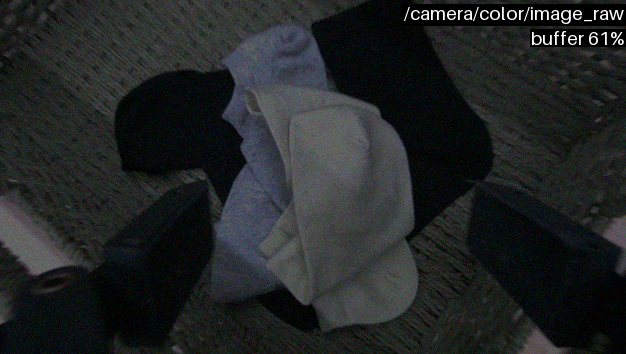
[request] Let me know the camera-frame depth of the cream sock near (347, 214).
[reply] 16.7 cm
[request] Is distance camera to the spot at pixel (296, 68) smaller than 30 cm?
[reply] Yes
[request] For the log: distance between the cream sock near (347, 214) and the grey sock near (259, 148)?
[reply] 6.9 cm
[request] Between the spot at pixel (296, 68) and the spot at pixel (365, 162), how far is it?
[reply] 9.2 cm
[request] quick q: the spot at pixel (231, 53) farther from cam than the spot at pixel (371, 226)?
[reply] Yes
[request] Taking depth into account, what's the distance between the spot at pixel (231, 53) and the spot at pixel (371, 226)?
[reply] 15.2 cm
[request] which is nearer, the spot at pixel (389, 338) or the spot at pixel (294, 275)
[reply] The spot at pixel (294, 275)
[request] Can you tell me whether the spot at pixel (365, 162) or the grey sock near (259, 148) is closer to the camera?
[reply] The spot at pixel (365, 162)
